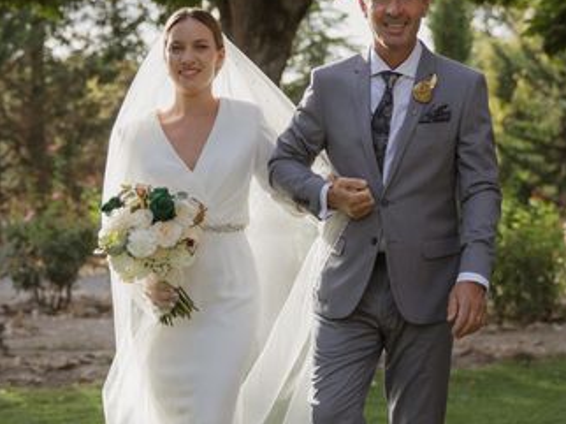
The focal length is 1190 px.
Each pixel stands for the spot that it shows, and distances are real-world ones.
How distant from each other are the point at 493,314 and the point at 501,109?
1881 centimetres

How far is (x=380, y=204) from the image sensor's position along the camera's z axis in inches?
171

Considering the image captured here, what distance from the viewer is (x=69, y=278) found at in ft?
51.5

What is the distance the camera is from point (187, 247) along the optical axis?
15.3ft

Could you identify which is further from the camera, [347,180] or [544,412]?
[544,412]

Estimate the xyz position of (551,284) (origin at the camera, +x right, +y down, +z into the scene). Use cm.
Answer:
(301, 81, 1340)

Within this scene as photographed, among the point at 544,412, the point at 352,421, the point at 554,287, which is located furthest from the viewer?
the point at 554,287

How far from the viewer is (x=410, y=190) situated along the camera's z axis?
14.2 feet

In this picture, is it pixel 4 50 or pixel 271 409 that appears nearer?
pixel 271 409

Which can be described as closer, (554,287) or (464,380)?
(464,380)

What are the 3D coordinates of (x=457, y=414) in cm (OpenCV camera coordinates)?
(129, 149, 876)

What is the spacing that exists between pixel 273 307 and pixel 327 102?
114 cm

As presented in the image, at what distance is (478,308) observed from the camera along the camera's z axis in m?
4.09

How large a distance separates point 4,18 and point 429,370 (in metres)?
24.3

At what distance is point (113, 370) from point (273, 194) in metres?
1.13

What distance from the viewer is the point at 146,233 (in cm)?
458

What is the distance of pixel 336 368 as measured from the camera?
4317mm

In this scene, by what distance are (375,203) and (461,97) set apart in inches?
19.4

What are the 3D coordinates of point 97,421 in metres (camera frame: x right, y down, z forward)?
(-1.40, 1.58, 8.90)

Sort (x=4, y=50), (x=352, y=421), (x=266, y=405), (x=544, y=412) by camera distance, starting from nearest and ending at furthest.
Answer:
(x=352, y=421), (x=266, y=405), (x=544, y=412), (x=4, y=50)

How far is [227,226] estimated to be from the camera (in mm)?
4907

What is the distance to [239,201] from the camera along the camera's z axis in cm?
495

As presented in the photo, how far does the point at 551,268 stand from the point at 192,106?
908 cm
